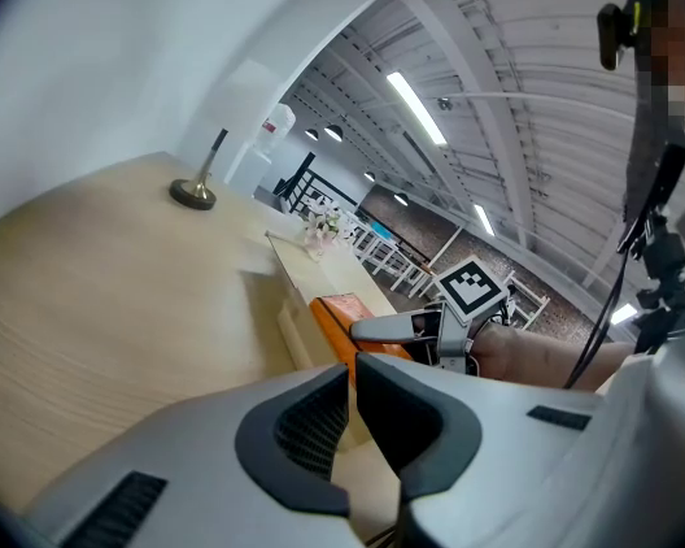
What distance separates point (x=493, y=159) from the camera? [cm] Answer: ~231.6 cm
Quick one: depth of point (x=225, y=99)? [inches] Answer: ~11.9 in
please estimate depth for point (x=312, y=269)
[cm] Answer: ~41.4 cm
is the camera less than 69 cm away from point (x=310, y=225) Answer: yep
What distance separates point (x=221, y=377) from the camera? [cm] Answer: ~20.1 cm
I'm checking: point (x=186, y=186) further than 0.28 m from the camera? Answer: yep
